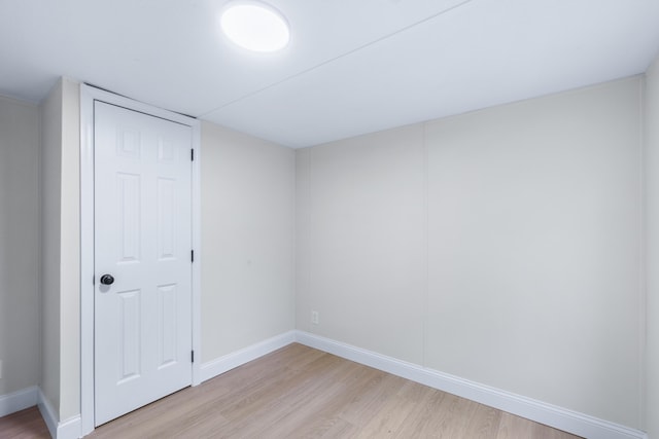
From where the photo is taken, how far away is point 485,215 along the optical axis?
2.24 m

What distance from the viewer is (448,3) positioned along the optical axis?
121cm

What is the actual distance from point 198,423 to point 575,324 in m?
2.60

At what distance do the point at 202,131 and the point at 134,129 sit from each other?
21.4 inches

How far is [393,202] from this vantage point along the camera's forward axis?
8.93 ft

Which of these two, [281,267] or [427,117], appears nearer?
[427,117]

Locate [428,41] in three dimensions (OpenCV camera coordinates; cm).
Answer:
(49, -89, 146)

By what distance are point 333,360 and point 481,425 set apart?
54.6 inches

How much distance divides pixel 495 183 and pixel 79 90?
293 centimetres

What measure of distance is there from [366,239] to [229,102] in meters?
1.70

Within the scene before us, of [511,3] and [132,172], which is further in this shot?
[132,172]

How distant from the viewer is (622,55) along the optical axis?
156 cm

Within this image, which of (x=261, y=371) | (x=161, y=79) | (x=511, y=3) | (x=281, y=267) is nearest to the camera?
(x=511, y=3)

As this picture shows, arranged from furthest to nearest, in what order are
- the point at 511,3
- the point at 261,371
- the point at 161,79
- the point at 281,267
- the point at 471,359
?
the point at 281,267 > the point at 261,371 > the point at 471,359 > the point at 161,79 > the point at 511,3

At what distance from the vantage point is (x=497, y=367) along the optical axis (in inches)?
85.8

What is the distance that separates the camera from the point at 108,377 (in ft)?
6.54

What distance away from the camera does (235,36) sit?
1407 mm

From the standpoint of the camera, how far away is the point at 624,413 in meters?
1.76

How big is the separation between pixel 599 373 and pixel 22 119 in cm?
431

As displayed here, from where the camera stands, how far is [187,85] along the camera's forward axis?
76.3 inches

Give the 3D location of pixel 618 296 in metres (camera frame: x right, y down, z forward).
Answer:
(1.77, 0.47, 1.80)

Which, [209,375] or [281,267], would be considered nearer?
[209,375]

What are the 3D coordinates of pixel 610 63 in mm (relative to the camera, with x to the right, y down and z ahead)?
(1565, -873, 1636)
